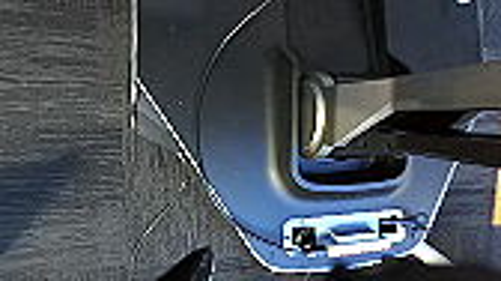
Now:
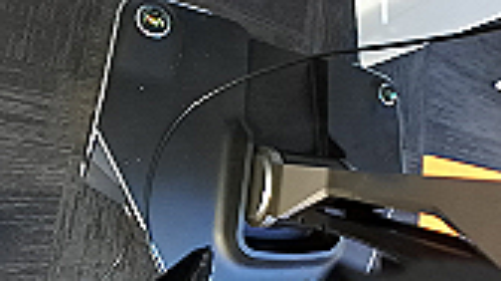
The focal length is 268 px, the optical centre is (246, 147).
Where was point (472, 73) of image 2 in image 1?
out of view
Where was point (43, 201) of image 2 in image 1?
[108, 137]
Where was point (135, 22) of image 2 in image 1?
out of view
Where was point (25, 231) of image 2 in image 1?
[100, 164]
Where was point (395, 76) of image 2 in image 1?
out of view
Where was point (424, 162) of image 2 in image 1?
out of view
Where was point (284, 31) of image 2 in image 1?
out of view
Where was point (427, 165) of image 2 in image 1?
out of view
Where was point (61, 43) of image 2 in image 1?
out of view
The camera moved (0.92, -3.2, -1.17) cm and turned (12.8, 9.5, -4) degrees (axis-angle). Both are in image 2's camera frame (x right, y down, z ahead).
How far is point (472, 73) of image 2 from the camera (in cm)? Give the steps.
Match in image 1: out of view, so can't triangulate
Depth by eye ≈ 130.5 cm
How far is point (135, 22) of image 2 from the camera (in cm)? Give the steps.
Match in image 1: out of view, so can't triangulate
Depth by eye ≈ 42.0 cm
